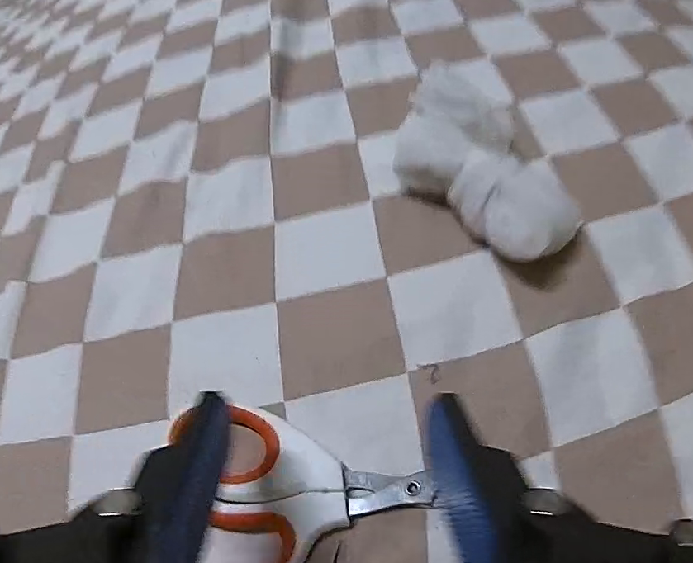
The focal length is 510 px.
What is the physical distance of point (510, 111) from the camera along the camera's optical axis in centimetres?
21.0

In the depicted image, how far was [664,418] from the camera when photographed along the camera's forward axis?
12.8 cm

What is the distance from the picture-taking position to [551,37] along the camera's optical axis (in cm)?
23.9

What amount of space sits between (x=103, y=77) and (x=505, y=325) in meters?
0.28

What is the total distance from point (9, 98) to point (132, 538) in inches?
14.55

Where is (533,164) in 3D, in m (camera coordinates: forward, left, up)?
(0.191, -0.075, 0.046)

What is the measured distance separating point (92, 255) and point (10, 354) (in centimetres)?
5.6

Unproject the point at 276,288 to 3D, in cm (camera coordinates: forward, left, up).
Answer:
(17.8, 2.5, -0.2)

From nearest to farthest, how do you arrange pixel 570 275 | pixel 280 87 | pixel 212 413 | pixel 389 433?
pixel 212 413 < pixel 389 433 < pixel 570 275 < pixel 280 87

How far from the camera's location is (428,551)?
12.1cm

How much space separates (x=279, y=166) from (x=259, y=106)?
46 millimetres

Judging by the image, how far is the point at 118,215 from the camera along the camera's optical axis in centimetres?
20.9

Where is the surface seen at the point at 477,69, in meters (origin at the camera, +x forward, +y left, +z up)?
(0.230, -0.065, 0.104)

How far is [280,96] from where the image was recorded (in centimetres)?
24.0

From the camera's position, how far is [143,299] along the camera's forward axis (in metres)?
0.18

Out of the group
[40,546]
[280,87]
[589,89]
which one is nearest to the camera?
[40,546]

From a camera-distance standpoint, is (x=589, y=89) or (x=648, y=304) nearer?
(x=648, y=304)

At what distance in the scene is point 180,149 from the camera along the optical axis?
0.747 feet

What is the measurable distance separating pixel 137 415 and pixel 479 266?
0.413 ft

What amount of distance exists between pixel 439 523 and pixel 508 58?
0.709 ft

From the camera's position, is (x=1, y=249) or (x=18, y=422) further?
(x=1, y=249)

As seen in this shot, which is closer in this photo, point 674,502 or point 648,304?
point 674,502

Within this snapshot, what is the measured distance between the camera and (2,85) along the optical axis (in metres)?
0.32
